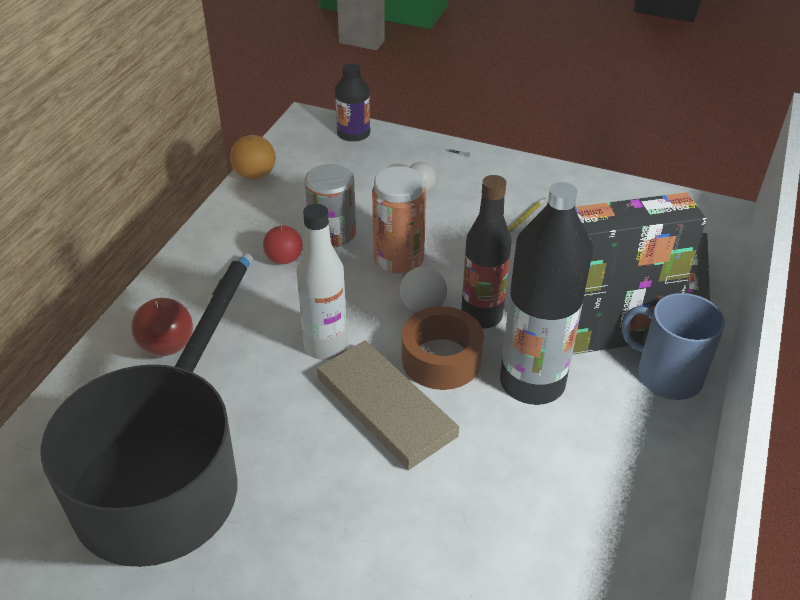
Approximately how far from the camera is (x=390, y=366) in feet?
3.86

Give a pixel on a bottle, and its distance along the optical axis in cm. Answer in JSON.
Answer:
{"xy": [487, 257], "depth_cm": 116.8}

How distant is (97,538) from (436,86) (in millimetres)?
2330

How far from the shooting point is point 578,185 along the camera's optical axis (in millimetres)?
1504

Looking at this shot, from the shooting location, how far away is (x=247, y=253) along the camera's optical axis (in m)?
1.35

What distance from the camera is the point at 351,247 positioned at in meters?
1.39

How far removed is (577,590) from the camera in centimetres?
97.1

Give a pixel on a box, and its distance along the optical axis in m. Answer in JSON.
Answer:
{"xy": [388, 404], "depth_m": 1.129}

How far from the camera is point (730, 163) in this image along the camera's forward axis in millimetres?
2707

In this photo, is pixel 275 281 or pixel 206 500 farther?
pixel 275 281

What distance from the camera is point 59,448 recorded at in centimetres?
101.2

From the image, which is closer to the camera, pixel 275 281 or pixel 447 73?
pixel 275 281

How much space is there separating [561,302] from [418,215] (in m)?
0.31

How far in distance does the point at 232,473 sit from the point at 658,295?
23.18 inches

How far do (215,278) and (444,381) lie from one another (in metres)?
0.40

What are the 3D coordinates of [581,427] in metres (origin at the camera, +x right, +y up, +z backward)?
(0.230, -0.161, -1.132)

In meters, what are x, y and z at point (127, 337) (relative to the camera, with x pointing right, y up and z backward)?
(-0.378, -0.052, -1.243)

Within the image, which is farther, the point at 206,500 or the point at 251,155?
the point at 251,155

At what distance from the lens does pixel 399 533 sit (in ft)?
3.35
